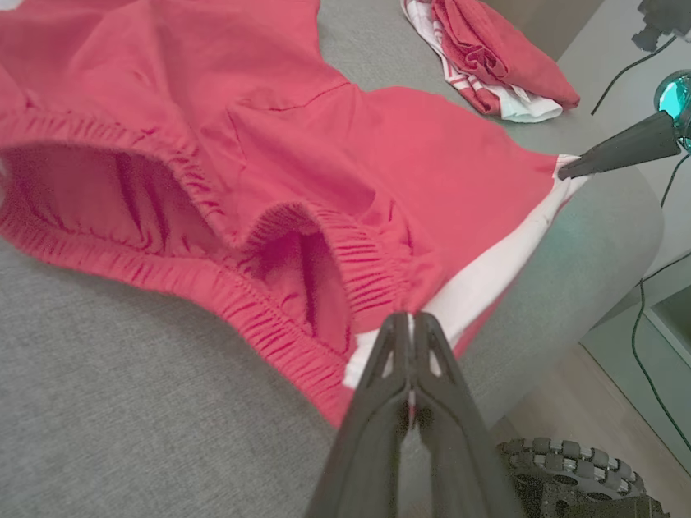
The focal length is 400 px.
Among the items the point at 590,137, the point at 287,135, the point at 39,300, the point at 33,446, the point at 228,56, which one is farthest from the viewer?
the point at 590,137

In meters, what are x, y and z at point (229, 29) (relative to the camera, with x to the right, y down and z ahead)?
(-0.069, -0.140, 0.266)

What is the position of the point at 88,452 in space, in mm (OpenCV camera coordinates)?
(-93, 71, 153)

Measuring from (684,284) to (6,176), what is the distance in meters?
0.785

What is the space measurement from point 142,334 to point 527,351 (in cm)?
23.4

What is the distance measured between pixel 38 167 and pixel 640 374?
820 millimetres

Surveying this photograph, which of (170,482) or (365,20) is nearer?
(170,482)

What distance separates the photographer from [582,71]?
0.848m

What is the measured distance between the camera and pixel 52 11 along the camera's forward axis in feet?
0.769

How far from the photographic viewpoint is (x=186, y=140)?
0.601 ft

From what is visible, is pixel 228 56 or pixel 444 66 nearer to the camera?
pixel 228 56

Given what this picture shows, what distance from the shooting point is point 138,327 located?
179mm

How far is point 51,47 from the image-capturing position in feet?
0.730

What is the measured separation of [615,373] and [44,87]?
837 mm

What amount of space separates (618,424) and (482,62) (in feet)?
2.159

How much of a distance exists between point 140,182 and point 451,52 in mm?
338

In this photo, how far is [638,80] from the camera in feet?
2.503

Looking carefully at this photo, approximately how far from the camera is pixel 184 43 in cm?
25.3

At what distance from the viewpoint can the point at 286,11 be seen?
1.072 ft

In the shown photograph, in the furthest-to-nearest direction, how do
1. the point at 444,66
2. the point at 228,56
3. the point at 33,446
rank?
the point at 444,66 → the point at 228,56 → the point at 33,446

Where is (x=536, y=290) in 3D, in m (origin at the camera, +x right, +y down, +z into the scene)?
(0.151, 0.024, 0.299)

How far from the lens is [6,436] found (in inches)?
5.77

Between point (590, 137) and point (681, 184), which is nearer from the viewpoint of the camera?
point (590, 137)
